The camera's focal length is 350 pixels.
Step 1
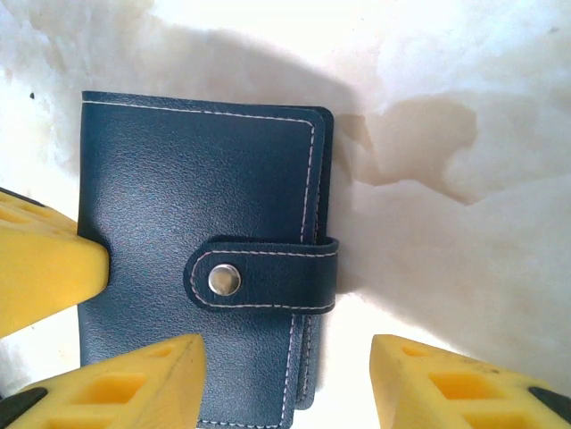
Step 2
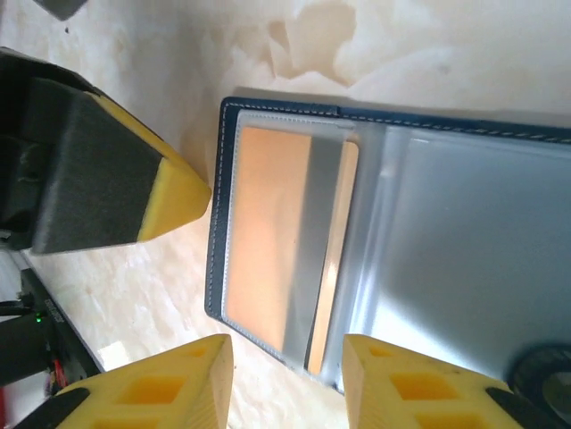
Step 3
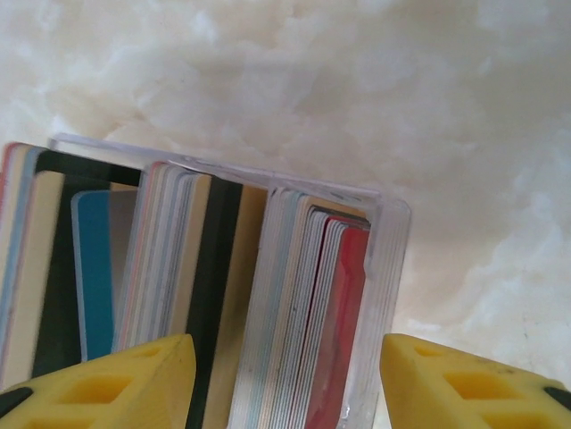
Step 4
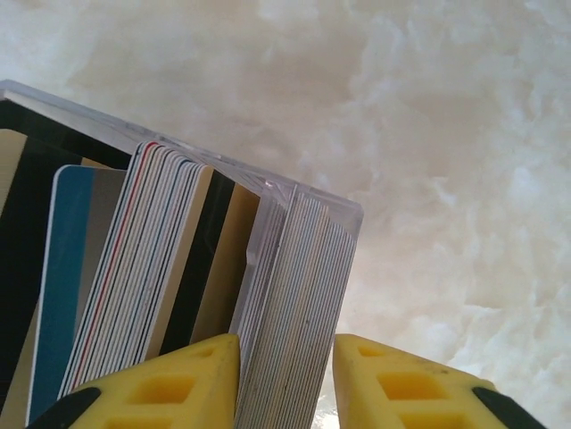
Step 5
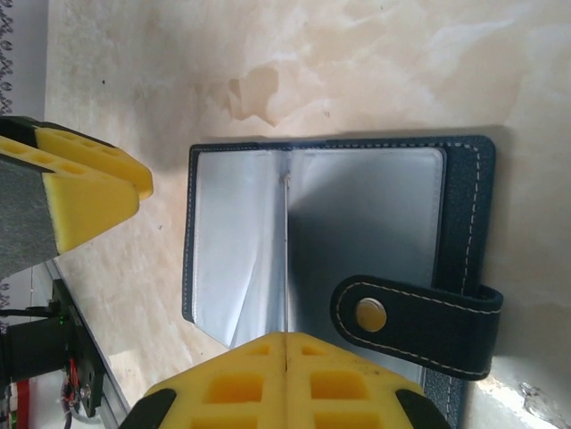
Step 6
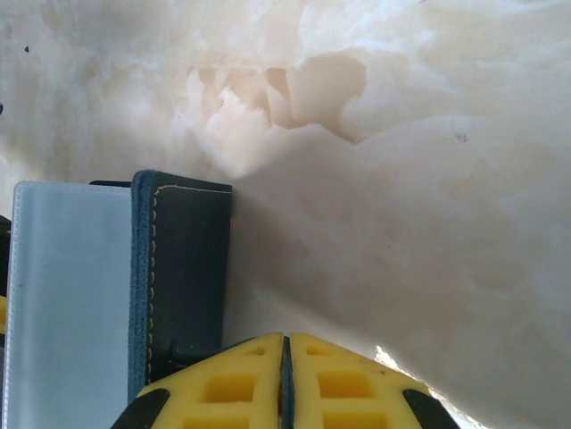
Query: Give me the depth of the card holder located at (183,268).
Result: Maybe 3.9 inches.
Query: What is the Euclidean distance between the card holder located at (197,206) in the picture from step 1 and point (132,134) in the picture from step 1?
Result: It's about 1.1 inches.
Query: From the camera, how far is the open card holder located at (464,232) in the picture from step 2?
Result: It's about 3.7 inches away.
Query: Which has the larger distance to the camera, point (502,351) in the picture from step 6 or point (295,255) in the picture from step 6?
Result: It's point (295,255) in the picture from step 6.
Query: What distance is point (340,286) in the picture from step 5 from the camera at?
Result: 4.4 inches from the camera.
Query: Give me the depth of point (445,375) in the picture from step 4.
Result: I'd say 2.7 inches.
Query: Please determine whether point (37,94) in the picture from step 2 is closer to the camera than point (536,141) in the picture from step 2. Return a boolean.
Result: false
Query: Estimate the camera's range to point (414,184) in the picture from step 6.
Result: I'd estimate 4.0 inches.
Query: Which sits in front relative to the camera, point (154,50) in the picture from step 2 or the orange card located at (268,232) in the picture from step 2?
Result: Going with the orange card located at (268,232) in the picture from step 2.
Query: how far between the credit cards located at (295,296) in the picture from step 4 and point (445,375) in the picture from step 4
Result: Somewhere around 1.5 inches.
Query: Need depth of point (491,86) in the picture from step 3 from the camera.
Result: Maybe 5.8 inches.
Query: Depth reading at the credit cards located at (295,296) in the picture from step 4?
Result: Estimated at 3.5 inches.
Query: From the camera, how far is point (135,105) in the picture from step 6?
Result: The depth is 6.9 inches.
